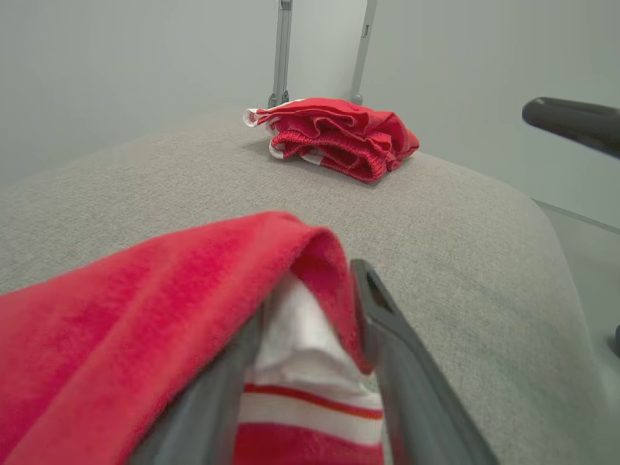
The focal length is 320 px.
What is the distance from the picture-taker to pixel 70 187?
0.837 feet

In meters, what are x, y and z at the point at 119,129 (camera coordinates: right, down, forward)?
(-0.392, -0.212, 0.658)

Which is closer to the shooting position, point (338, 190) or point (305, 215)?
point (305, 215)

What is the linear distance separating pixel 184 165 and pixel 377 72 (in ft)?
3.089

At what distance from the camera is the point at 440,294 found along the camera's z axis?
0.211 meters

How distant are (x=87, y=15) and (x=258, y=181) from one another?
1.673ft

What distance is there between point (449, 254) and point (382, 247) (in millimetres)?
58

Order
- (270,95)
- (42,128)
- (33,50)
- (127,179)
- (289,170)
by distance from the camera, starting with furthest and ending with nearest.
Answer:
(270,95), (42,128), (33,50), (289,170), (127,179)

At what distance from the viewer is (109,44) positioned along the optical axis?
0.578 metres

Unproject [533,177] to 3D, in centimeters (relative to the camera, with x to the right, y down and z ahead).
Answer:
(71.4, -17.5, 100.0)

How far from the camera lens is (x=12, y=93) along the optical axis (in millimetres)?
478

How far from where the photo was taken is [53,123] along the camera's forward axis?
545 millimetres

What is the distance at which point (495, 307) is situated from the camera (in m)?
0.214

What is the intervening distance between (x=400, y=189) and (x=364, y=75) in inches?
35.39

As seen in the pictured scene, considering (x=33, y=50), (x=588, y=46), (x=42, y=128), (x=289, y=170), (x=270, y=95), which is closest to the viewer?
(x=289, y=170)

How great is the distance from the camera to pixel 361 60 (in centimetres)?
105.3

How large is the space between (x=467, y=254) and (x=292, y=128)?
0.651 feet

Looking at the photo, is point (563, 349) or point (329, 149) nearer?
point (563, 349)

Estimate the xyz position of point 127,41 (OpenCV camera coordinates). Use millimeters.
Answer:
(-345, -361, 604)

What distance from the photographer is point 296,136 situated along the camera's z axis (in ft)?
1.030

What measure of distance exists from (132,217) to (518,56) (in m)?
1.055

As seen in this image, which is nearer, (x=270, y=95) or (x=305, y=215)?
(x=305, y=215)

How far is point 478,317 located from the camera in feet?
0.667
